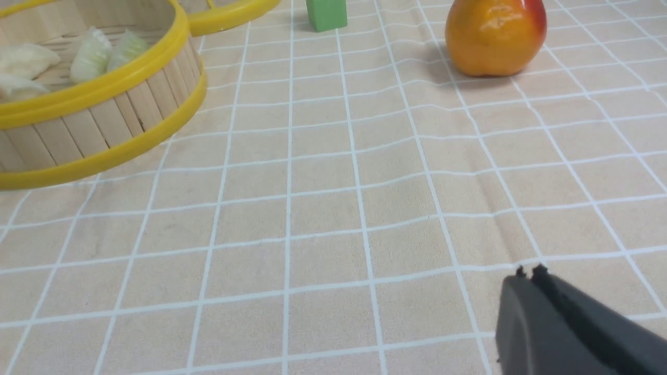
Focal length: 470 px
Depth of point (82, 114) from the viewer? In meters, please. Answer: Around 0.330 m.
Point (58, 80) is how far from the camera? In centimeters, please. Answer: Around 41.3 cm.
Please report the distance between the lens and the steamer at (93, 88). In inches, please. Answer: Around 12.8 in.
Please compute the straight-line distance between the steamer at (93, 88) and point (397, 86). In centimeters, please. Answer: Around 23.4 cm.
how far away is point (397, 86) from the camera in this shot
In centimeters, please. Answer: Around 40.9 cm.
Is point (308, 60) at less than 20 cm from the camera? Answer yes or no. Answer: No.
